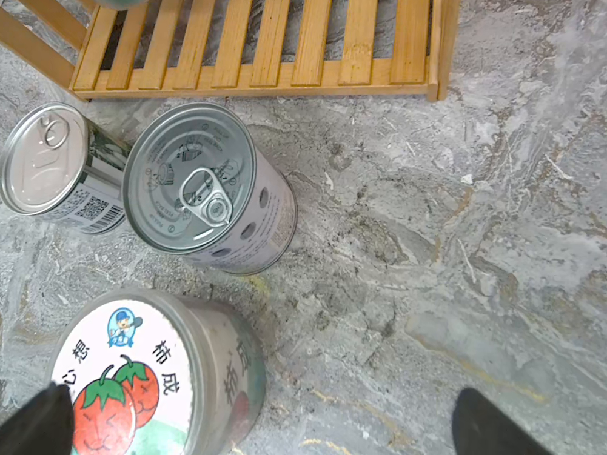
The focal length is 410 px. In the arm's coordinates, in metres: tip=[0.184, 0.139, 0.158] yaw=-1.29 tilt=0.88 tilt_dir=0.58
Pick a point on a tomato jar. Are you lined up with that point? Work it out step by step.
Tomato jar: at (157, 360)
Spot straight below the gripper: (355, 371)
Error right in the image: about -0.071 m
Error up in the image: about 0.007 m
Image right, in the arm's axes = (cos(yaw), sin(yaw)) = (cos(-1.29), sin(-1.29)) = (0.277, -0.961)
Image up, in the arm's axes = (-sin(yaw), cos(yaw)) = (0.961, 0.277)
Move = error right * image right + error up * image up = -0.071 * (0.277, -0.961) + 0.007 * (0.961, 0.277) = (-0.013, 0.070) m
Target = tip + move = (0.184, 0.139) + (-0.013, 0.070) = (0.171, 0.209) m
Length of the move = sqrt((-0.013)^2 + 0.070^2) = 0.071 m
Lined up (within 0.02 m)? 0.071 >= 0.02, so no
